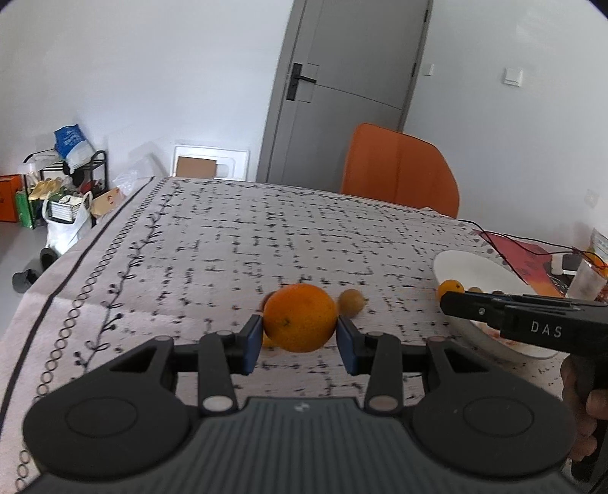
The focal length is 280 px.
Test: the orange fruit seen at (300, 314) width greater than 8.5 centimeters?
No.
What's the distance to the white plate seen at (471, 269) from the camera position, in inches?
13.7 inches.
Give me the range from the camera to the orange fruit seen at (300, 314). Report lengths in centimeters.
13.6 centimeters.
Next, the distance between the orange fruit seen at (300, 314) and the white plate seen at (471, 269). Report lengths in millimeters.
321 millimeters.
